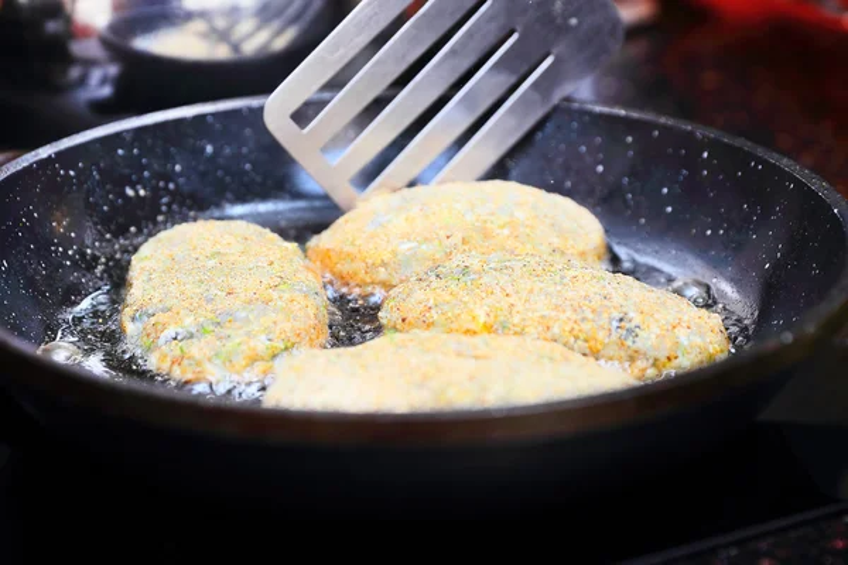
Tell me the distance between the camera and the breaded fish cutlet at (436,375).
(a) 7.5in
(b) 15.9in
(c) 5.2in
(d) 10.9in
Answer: (b) 15.9in
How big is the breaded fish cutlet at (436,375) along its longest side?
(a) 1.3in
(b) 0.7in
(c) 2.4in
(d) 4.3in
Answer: (d) 4.3in
